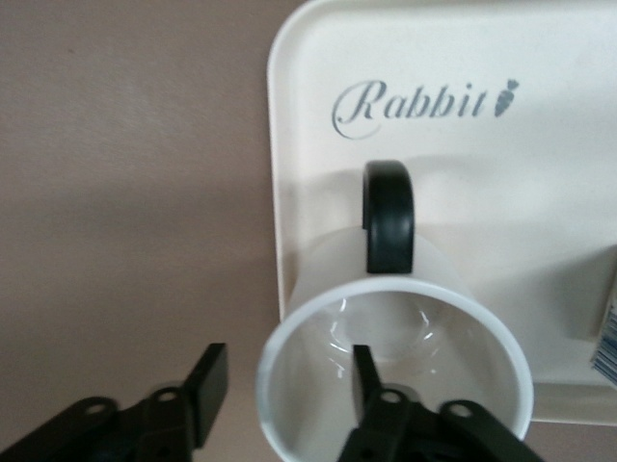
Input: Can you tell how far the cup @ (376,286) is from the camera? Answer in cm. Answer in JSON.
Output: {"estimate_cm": 12.0}
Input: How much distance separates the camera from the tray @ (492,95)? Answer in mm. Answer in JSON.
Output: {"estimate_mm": 174}
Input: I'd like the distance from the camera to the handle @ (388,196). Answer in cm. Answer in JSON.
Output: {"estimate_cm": 12.5}
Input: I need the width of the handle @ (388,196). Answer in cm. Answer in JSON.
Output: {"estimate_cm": 1.7}
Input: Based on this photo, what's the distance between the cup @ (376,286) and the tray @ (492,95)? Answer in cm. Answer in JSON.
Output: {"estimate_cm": 11.8}
